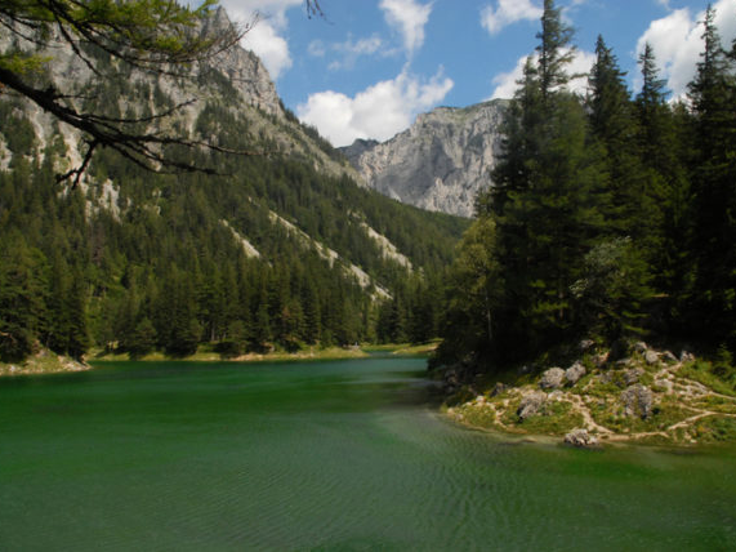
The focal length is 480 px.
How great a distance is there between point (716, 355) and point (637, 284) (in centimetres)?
484

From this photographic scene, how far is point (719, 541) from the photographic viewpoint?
11.3m

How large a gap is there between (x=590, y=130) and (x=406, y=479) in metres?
36.7

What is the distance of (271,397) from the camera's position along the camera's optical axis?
41351 millimetres

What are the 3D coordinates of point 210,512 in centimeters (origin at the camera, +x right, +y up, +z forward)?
(-471, -711, 1446)

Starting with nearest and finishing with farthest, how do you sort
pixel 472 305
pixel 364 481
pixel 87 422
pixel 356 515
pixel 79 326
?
1. pixel 356 515
2. pixel 364 481
3. pixel 87 422
4. pixel 472 305
5. pixel 79 326

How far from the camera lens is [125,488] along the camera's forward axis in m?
17.0

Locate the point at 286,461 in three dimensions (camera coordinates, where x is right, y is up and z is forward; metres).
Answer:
(-3.39, -7.78, 20.13)

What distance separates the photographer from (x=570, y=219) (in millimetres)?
27876

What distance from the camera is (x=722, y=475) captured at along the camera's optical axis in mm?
15546

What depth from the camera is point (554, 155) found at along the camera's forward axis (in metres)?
28.8

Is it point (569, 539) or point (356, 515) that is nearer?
point (569, 539)

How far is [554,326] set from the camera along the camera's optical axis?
94.3 feet

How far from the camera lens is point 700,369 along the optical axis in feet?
73.0

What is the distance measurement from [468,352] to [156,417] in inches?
1051

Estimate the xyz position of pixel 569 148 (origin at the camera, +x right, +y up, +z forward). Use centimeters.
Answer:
(1194, 752, 2782)

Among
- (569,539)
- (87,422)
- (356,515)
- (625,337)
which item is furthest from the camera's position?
(87,422)

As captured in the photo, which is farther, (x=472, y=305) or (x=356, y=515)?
(x=472, y=305)

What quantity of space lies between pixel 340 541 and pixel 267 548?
6.00 ft

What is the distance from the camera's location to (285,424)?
93.3ft

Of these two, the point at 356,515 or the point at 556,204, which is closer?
the point at 356,515

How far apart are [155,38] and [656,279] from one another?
28.6m

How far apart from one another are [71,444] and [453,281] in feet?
96.2
